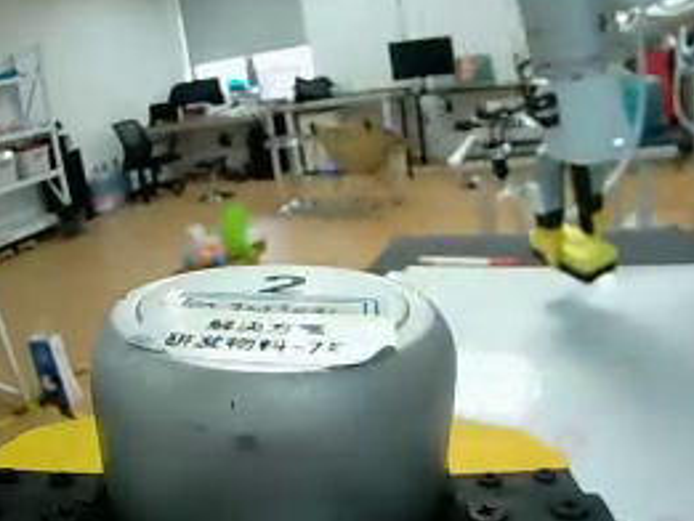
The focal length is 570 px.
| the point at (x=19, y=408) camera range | 1917 millimetres |
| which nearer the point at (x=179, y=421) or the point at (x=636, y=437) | the point at (x=179, y=421) |
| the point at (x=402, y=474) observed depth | 71 millimetres |
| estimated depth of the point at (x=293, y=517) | 65 millimetres |
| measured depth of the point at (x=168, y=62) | 5746 millimetres |
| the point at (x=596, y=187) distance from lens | 566 millimetres |
